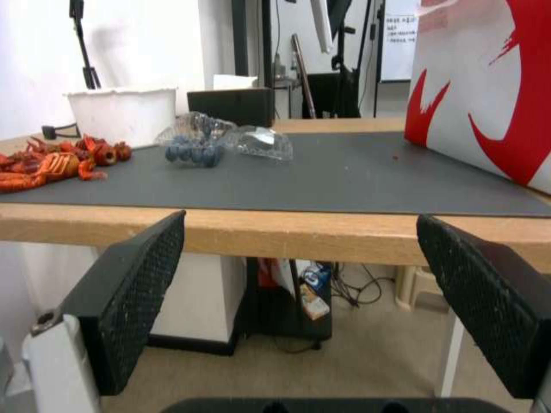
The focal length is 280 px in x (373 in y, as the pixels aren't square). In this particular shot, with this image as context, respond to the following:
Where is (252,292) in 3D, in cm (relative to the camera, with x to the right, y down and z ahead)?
(-11.1, 27.4, 123.7)

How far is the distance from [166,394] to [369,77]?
233.7 cm

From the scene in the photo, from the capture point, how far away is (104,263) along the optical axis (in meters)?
0.087

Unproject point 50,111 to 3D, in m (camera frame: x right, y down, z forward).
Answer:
(-0.839, -0.274, 1.025)

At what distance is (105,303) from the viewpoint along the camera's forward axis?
0.240ft

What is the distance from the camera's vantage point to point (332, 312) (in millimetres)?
1386

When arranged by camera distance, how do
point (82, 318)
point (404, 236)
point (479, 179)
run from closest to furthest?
point (82, 318)
point (404, 236)
point (479, 179)

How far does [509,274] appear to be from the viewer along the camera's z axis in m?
0.078

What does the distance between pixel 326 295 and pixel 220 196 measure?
111.5 centimetres

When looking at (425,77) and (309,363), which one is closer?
(425,77)

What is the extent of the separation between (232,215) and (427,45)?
0.369 metres

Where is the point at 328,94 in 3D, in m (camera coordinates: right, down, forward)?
(0.497, -0.841, 2.716)

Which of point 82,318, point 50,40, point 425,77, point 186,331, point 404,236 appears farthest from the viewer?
point 186,331

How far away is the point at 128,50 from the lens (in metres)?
0.920

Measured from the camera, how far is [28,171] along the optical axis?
16.27 inches

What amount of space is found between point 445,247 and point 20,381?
12.5 cm

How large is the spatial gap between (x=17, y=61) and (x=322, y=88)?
89.11 inches

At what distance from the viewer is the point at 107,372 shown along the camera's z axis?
7.3 cm

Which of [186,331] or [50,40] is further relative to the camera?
[186,331]

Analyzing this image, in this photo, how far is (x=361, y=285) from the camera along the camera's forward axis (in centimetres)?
153.6

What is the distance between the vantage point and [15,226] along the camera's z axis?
0.314 m

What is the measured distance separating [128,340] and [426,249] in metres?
0.110
